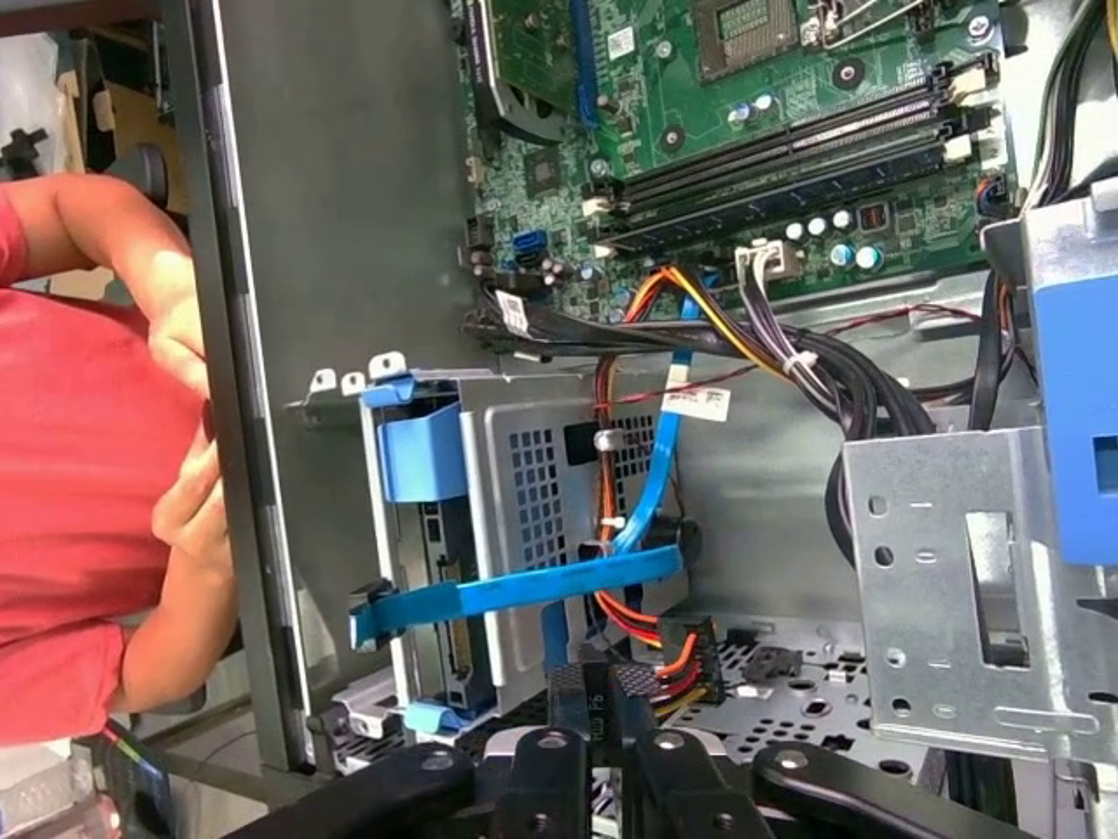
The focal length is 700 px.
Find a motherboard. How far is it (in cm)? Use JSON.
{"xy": [647, 131], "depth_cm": 31.7}
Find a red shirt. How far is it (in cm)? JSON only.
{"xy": [98, 427], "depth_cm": 65.1}
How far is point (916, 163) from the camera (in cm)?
23.7
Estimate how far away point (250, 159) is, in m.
0.255
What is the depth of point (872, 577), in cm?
13.8
